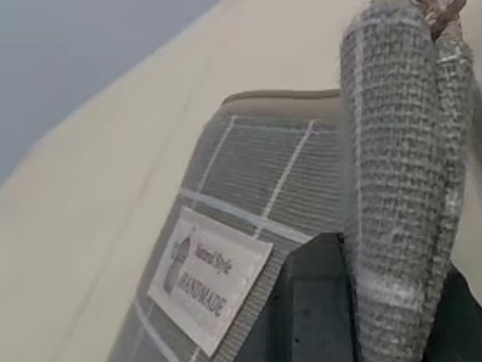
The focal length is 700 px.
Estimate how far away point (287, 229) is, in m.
0.14
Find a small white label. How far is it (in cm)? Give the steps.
Pixel: (210, 264)
Edges: (183, 329), (227, 228)
Apparent span = sqrt((227 - 183)**2 + (329 - 228)**2) = 110 px
Actual span ~ 2.8 cm
Distance = focal length * actual span / apparent span = 700 * 2.8 / 110 = 17.8 cm
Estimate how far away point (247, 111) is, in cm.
18.7
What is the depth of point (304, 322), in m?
0.07
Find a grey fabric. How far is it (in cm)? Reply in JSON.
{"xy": [404, 81], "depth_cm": 7.2}
